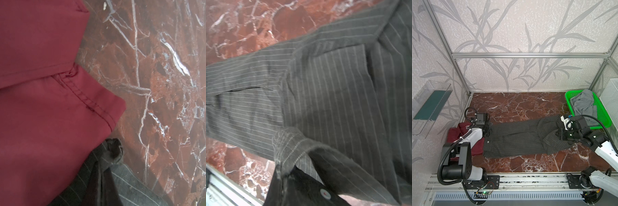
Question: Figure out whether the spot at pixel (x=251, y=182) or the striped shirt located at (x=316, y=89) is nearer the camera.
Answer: The striped shirt located at (x=316, y=89)

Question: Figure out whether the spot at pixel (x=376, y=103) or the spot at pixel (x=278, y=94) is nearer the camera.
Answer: The spot at pixel (x=376, y=103)

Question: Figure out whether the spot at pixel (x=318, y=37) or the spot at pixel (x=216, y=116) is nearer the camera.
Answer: The spot at pixel (x=318, y=37)

